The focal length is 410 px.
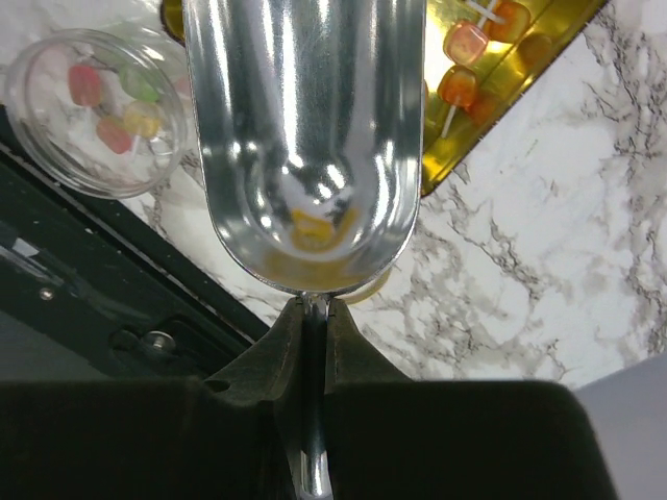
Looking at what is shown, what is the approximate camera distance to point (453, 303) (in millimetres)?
362

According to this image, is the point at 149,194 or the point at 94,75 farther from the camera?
the point at 149,194

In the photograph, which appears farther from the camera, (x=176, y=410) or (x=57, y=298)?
(x=57, y=298)

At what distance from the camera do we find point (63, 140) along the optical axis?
0.267 m

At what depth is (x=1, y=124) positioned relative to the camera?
265 millimetres

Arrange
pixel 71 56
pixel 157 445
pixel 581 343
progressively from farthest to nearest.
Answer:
pixel 581 343 → pixel 71 56 → pixel 157 445

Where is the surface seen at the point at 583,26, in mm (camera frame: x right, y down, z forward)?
(118, -108, 194)

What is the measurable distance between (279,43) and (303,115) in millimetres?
19

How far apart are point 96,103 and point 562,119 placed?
0.998ft

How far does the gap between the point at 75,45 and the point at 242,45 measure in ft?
0.645

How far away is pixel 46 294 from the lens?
33.4 cm

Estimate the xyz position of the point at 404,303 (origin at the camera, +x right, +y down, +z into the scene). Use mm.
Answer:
(60, 45, 359)

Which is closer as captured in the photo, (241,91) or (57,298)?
(241,91)

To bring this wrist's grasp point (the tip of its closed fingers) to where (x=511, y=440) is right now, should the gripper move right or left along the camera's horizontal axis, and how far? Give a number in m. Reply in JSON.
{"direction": "right", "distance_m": 0.019}

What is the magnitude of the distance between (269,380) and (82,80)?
0.259m

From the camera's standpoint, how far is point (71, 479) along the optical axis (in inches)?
1.14

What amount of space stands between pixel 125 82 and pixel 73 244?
13.9cm

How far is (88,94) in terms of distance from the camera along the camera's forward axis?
25.2 centimetres

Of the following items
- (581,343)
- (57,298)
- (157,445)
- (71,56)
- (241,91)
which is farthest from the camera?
(581,343)

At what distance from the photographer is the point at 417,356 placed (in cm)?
39.9

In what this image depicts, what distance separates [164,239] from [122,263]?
4.4cm

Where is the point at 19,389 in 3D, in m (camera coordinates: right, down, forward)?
(-0.026, 0.011, 0.033)

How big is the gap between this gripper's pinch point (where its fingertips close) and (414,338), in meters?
0.255

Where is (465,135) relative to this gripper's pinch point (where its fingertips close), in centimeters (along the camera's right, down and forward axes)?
(8.2, -8.8, 8.9)

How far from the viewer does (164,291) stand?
343mm

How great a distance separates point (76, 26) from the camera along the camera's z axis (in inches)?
9.14

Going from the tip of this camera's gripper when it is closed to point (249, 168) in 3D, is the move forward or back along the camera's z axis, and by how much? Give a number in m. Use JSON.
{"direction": "back", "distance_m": 0.031}
